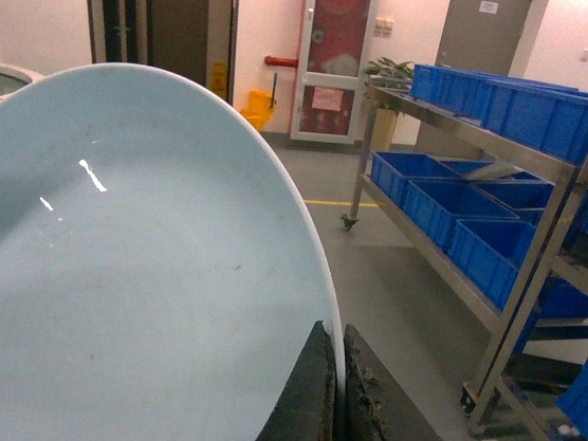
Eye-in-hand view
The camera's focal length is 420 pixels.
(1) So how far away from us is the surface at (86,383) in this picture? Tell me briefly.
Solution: Estimated at 12.9 cm.
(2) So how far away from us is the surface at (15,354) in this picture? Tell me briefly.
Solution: Estimated at 13.9 cm.
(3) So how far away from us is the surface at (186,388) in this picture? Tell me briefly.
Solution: Estimated at 11.6 cm.
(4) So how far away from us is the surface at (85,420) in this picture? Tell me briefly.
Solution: Estimated at 12.5 cm.
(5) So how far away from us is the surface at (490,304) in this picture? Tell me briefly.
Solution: Estimated at 139.8 cm.
